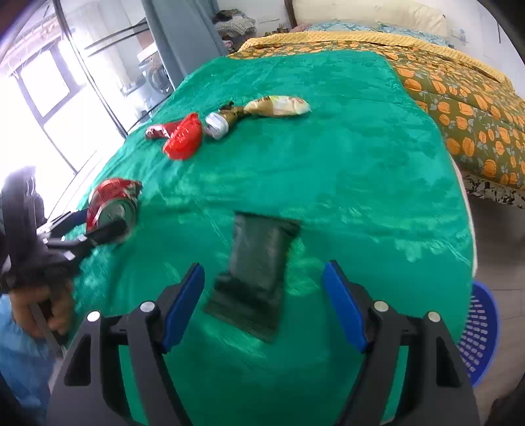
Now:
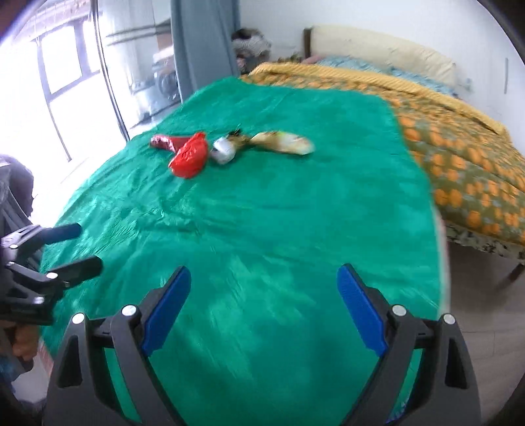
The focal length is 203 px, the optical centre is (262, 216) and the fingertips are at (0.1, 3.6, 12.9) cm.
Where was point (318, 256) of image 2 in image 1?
[328, 215]
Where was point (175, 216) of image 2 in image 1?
[175, 198]
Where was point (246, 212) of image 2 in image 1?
[246, 181]
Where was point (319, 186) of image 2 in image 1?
[321, 143]
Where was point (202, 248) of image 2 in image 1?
[204, 226]
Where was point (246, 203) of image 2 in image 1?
[245, 171]
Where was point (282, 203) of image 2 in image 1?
[283, 165]
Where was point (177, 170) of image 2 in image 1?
[172, 153]
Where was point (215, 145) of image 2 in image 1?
[207, 121]
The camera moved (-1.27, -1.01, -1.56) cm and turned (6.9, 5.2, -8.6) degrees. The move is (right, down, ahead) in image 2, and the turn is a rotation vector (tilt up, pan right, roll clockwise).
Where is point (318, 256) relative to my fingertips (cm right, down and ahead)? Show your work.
Same point in image 1: (328, 215)
Lens distortion: small
Without the rotation = (328, 215) rotated by (-6.9, -5.2, 8.6) degrees = (306, 248)
Shift in x = 306 - 318 = -12 px
Pixels from centre = 306 - 262 = 44 px
Depth = (focal length · move right - pixels from centre · move ahead) / shift = (203 · (-1.27) - 44 · (-1.56)) / (-12) = (-257.81 - (-68.64)) / (-12) = -189.17 / (-12) = 15.8 cm
Right of the camera ≈ 4.5 cm
Down from the camera ≈ 3.2 cm
Offset = (right, down, depth) - fingertips = (4.5, 3.2, 15.8) - (0.1, 3.6, 12.9) = (4.4, -0.4, 2.9) cm
If I closed now, would that point be between the fingertips? no
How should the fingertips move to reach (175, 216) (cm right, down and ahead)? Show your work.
Same point in image 1: (175, 198)
Lens distortion: small
Without the rotation = (175, 198) rotated by (-6.9, -5.2, 8.6) degrees = (155, 207)
Shift in x = 155 - 175 = -20 px
Pixels from centre = 155 - 262 = -107 px
Depth = (focal length · move right - pixels from centre · move ahead) / shift = (203 · (-1.27) - (-107) · (-1.56)) / (-20) = (-257.81 - 166.92) / (-20) = -424.73 / (-20) = 21.2 cm
Right of the camera ≈ -9.8 cm
Down from the camera ≈ 0.0 cm
Offset = (right, down, depth) - fingertips = (-9.8, 0.0, 21.2) - (0.1, 3.6, 12.9) = (-9.9, -3.6, 8.3) cm
If I closed now, would that point be between the fingertips? no
